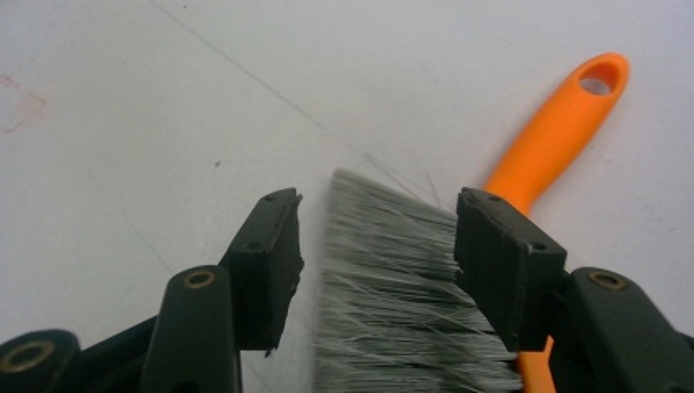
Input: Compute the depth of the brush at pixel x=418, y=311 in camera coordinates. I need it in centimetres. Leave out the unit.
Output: 13.4
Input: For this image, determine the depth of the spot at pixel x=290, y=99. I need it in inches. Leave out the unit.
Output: 7.1
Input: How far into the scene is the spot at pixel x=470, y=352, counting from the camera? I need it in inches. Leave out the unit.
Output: 5.0
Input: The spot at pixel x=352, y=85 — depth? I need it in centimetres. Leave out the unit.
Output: 18.4
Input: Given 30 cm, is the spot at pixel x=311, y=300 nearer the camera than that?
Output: yes
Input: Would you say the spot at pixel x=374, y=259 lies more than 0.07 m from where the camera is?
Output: yes
